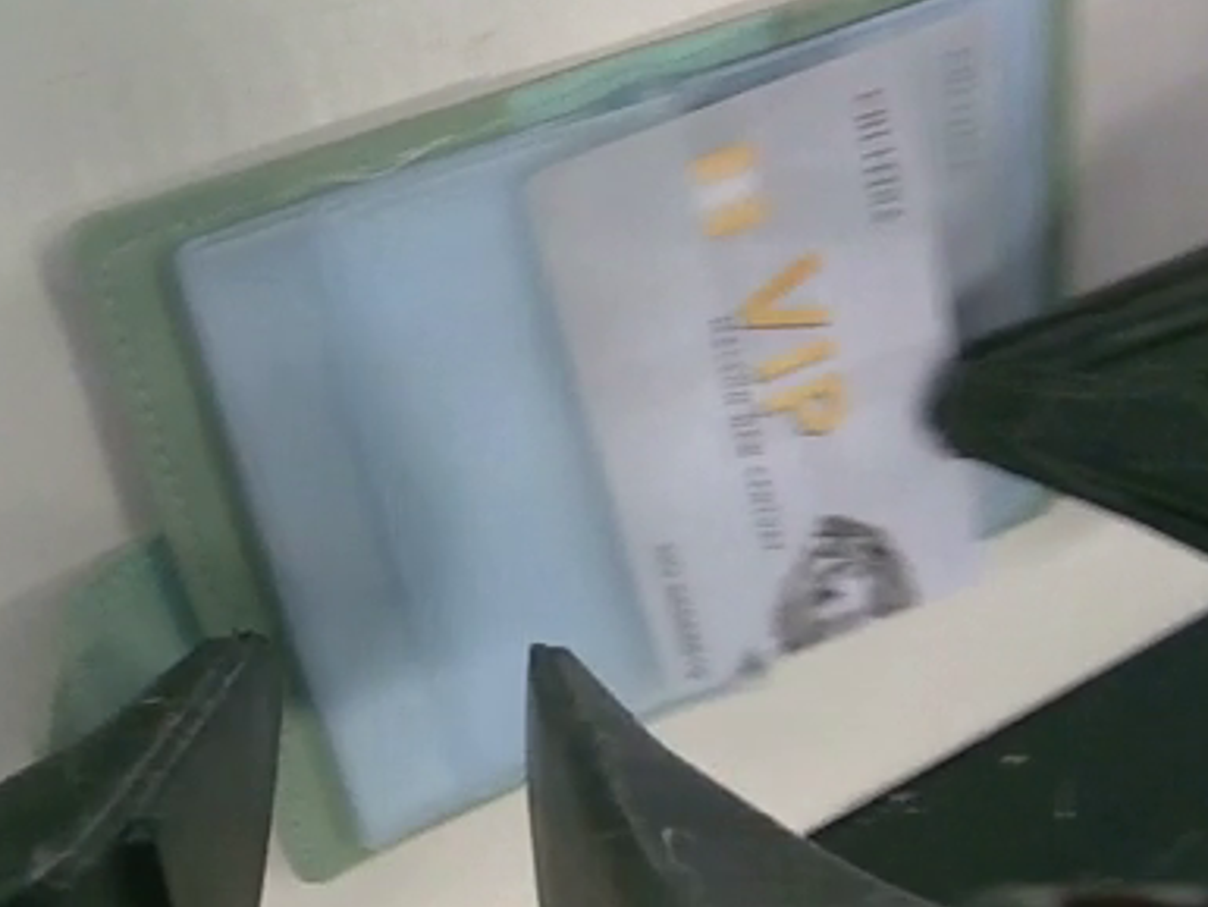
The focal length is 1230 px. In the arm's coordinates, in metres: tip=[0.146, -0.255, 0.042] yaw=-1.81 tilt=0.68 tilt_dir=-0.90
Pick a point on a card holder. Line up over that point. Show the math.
Card holder: at (331, 418)
Spot straight below the gripper: (327, 587)
Error right in the picture: about 0.001 m
Error up in the picture: about 0.024 m
Picture right, in the arm's axes = (cos(yaw), sin(yaw)) = (cos(-1.81), sin(-1.81)) = (-0.237, -0.972)
Picture up, in the arm's axes = (-sin(yaw), cos(yaw)) = (0.972, -0.237)
Move = error right * picture right + error up * picture up = 0.001 * (-0.237, -0.972) + 0.024 * (0.972, -0.237) = (0.023, -0.007) m
Target = tip + move = (0.146, -0.255) + (0.023, -0.007) = (0.169, -0.262) m
Distance to move = sqrt(0.023^2 + (-0.007)^2) = 0.024 m
Lined up already (within 0.02 m)? 0.024 >= 0.02, so no
